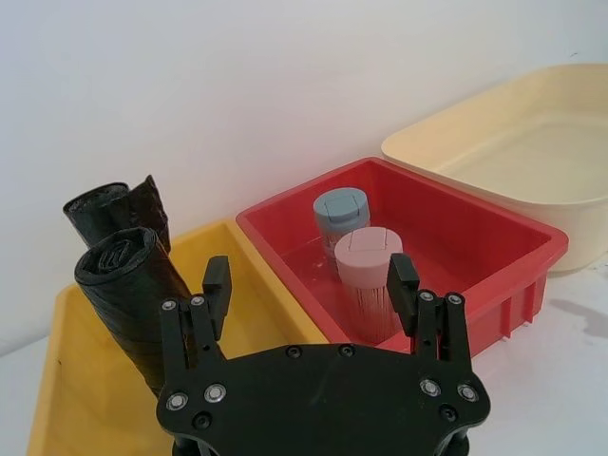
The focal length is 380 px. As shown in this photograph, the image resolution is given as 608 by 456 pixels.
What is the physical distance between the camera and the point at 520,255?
0.28 meters

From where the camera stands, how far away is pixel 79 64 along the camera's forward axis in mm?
337

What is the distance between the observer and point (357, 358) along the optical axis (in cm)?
11.0

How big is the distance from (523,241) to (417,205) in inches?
4.76

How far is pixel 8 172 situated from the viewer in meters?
0.34

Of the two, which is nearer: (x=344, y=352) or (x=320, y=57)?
(x=344, y=352)

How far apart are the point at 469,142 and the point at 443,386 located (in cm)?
49.7

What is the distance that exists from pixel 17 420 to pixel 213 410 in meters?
0.34

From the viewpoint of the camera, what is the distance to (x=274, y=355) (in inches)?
4.37

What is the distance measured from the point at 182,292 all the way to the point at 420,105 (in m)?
0.45

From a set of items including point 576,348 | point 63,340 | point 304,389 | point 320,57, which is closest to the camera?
point 304,389

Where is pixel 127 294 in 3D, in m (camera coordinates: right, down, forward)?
(-0.083, 0.029, 0.175)

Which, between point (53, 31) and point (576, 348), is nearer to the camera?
point (576, 348)

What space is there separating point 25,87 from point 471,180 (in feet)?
1.59

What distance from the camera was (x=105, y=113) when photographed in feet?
1.18

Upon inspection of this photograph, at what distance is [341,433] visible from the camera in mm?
90

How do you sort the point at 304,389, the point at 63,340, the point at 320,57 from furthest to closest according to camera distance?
the point at 320,57 > the point at 63,340 > the point at 304,389

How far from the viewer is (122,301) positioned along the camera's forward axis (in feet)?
0.58

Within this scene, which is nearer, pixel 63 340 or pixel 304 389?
pixel 304 389

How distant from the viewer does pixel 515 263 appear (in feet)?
0.81

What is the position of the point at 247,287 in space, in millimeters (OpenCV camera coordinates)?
(-59, 57, 391)

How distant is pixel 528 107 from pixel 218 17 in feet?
1.53

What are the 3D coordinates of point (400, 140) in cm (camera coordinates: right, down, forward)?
(11.9, -11.5, 46.4)
